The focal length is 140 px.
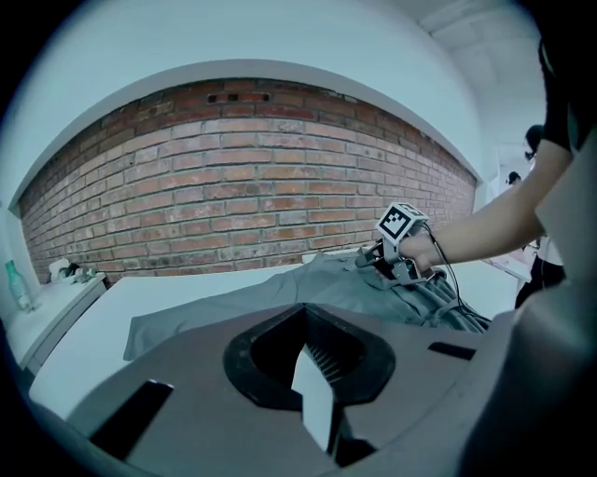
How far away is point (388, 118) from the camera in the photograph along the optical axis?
0.536 metres

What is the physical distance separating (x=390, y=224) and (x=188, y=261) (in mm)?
666

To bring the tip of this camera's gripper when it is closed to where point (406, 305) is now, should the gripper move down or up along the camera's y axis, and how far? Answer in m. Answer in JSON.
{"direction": "down", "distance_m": 0.105}

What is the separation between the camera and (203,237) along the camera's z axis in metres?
0.459

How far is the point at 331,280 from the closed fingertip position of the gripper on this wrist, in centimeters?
27.7

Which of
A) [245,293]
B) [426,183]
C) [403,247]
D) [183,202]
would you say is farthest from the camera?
[426,183]

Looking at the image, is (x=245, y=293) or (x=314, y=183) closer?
(x=245, y=293)

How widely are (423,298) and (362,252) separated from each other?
0.958 feet

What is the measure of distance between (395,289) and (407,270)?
11.4 centimetres

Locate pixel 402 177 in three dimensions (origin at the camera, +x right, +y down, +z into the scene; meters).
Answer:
(0.573, -0.339, 0.666)

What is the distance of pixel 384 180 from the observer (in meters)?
0.632

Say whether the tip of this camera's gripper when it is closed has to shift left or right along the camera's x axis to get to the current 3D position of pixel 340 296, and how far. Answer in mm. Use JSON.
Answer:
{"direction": "right", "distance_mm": 84}

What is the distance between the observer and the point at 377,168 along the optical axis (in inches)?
23.55

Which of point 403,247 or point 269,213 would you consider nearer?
point 403,247

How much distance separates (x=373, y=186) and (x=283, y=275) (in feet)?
1.905

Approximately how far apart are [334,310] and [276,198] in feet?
1.543

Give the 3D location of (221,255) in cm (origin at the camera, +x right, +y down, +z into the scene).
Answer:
(-31.0, 7.3, 49.8)

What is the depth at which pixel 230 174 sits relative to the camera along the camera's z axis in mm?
433

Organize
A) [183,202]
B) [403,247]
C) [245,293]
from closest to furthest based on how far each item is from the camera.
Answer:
[403,247], [245,293], [183,202]

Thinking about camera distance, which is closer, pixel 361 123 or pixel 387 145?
pixel 361 123

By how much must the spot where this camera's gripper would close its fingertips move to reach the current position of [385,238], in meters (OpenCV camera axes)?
(0.165, -0.049, 0.156)

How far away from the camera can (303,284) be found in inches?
14.84

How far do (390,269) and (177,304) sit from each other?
555 mm

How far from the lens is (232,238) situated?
0.495m

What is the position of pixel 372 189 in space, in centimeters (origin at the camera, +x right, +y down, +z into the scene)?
(34.4, -23.1, 62.3)

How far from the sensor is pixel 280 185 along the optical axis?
0.496 meters

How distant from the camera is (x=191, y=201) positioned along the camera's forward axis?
16.27 inches
